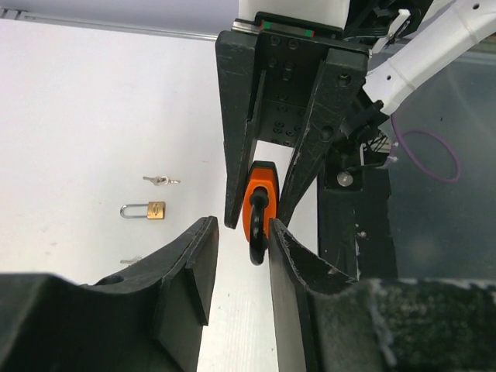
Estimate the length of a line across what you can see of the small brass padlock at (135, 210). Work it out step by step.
Physical size ~ 7.8 cm
Edges: (120, 210), (164, 210)
Size in the image = 164 - 120 = 44 px
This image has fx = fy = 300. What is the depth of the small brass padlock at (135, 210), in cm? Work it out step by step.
Distance from the camera = focal length * physical size / size in the image = 300 * 7.8 / 44 = 53.2 cm
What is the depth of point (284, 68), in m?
0.18
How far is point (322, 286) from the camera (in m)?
0.07
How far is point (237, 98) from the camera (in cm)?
18.1
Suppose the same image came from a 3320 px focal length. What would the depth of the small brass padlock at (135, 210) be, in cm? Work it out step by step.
Distance from the camera = focal length * physical size / size in the image = 3320 * 7.8 / 44 = 588.5 cm
